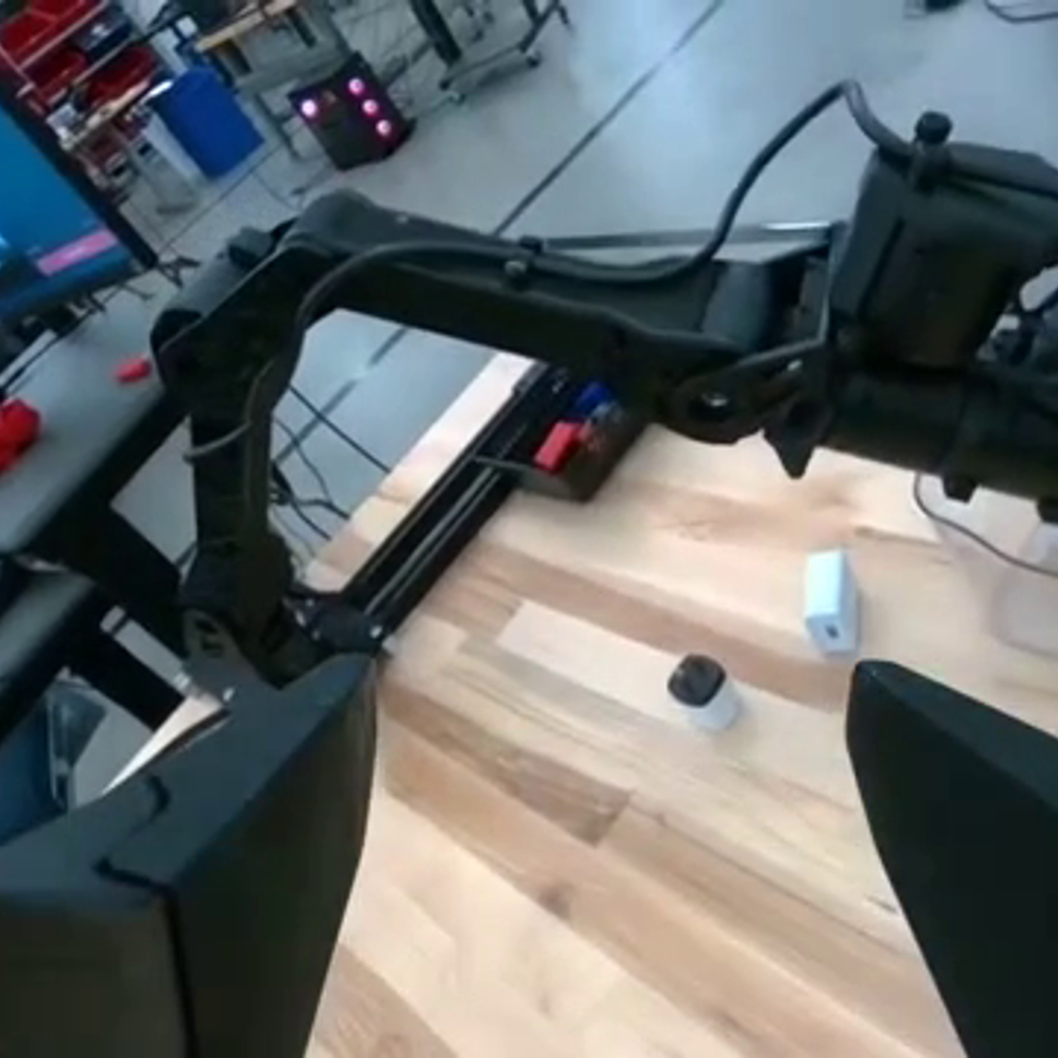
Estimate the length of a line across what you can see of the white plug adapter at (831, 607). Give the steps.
Physical size ≈ 6.1 cm
Endpoints: (831, 551), (831, 653)
Size in pixels = 653 − 551 = 102 px
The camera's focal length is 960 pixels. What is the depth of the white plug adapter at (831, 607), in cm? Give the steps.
Depth = focal length × physical size ÷ size in pixels = 960 × 6.1 ÷ 102 = 57.4 cm
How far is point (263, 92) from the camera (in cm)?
570.3
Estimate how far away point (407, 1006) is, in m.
0.55
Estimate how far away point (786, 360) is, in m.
0.39
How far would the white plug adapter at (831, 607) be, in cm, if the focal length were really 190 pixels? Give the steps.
Depth = focal length × physical size ÷ size in pixels = 190 × 6.1 ÷ 102 = 11.4 cm
